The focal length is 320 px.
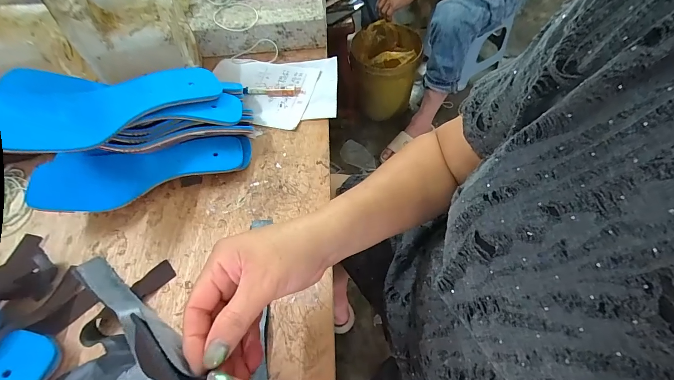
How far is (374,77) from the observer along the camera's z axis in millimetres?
1127

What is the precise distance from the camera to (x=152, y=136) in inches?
15.32

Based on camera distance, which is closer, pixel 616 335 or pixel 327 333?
pixel 616 335

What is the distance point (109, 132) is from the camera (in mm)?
344

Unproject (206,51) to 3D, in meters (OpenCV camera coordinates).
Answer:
(-0.224, -0.238, 0.543)

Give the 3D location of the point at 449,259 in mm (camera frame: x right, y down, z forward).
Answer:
(93, 58, 262)

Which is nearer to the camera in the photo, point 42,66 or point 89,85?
point 89,85

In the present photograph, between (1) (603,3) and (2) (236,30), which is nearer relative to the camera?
(1) (603,3)

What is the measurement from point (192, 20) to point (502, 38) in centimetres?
133.5

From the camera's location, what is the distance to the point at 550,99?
0.219 meters

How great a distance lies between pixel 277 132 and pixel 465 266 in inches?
12.51

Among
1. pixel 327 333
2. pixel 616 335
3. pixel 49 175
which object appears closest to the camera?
pixel 616 335

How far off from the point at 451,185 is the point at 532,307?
0.559 feet

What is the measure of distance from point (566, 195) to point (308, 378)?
272 mm

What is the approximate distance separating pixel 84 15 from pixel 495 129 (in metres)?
0.475

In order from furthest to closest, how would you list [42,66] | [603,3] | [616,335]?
[42,66] → [603,3] → [616,335]

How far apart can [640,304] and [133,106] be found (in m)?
0.461

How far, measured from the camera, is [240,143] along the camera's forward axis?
1.425ft

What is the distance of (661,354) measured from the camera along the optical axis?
145mm

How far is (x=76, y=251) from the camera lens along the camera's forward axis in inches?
15.29

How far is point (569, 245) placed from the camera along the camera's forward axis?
0.183m

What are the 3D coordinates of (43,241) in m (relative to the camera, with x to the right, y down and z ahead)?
(-0.370, 0.065, 0.398)

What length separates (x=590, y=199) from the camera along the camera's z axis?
17.9 centimetres
